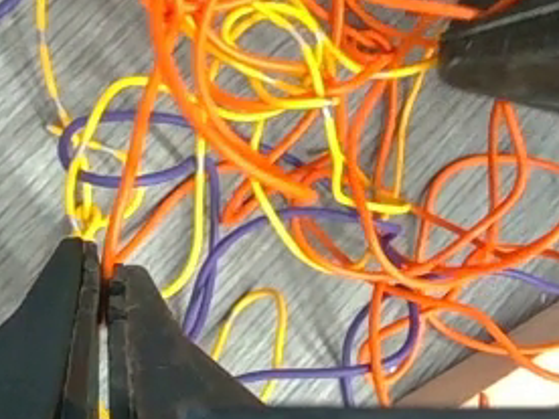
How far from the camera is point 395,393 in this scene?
22.2cm

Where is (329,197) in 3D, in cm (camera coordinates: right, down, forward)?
(1.0, -0.3, 20.0)

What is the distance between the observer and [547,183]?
23.9 cm

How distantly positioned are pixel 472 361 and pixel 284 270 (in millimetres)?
60

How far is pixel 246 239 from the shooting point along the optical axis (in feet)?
0.635

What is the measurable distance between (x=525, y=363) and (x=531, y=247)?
3.1 cm

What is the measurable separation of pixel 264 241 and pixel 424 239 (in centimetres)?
4.2

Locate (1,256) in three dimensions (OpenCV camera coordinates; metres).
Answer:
(-0.054, 0.009, 0.164)

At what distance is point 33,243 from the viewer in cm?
16.7

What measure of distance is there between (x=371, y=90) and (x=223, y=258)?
5.0 cm

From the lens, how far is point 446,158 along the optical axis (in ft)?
0.721

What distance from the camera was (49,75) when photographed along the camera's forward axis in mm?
163

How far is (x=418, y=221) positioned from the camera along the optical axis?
21.7 cm

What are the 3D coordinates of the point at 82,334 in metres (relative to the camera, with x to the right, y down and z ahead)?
(-0.024, 0.015, 0.103)

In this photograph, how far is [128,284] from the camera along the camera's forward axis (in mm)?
122

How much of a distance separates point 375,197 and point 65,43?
3.20 inches

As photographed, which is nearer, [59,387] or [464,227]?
[59,387]

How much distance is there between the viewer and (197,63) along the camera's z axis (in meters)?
0.146

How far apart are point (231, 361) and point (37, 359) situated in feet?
0.352
